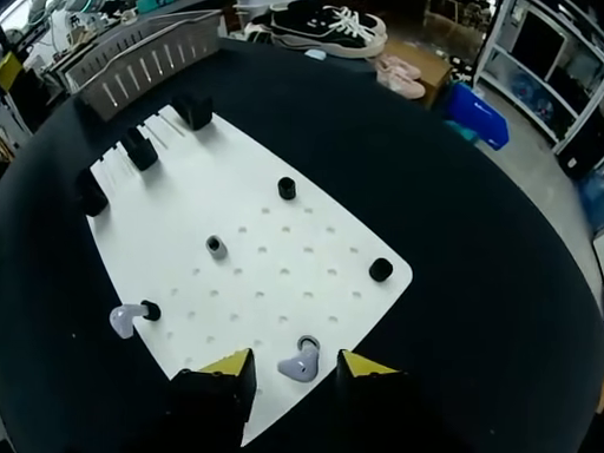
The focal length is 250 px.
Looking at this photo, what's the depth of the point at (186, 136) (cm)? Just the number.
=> 20.7
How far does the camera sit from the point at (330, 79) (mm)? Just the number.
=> 263
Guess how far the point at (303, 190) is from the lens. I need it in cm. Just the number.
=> 17.4
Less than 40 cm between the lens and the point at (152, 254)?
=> yes
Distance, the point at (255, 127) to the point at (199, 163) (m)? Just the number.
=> 0.063
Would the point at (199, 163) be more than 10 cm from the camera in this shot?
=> yes
